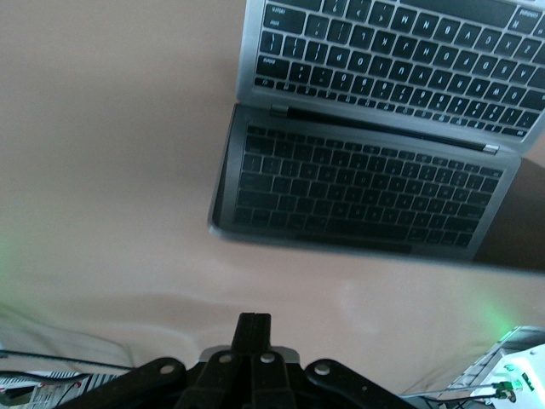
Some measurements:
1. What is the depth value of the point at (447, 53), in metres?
0.277 metres.
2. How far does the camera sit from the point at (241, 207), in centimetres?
32.1 centimetres.
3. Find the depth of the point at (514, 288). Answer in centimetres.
48.1 centimetres.
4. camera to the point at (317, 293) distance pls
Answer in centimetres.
46.9 centimetres.
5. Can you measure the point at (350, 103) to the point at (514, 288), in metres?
0.398 metres.
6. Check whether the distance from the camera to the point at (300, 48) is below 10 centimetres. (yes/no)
No.
